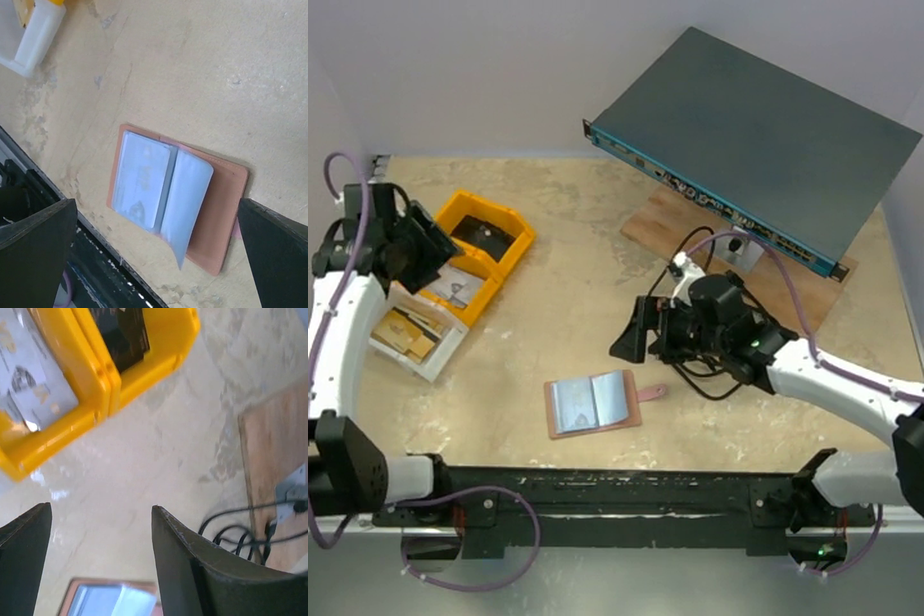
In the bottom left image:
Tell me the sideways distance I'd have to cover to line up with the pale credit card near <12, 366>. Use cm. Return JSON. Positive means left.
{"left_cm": 9}

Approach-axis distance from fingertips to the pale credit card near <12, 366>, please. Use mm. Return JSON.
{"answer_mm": 167}

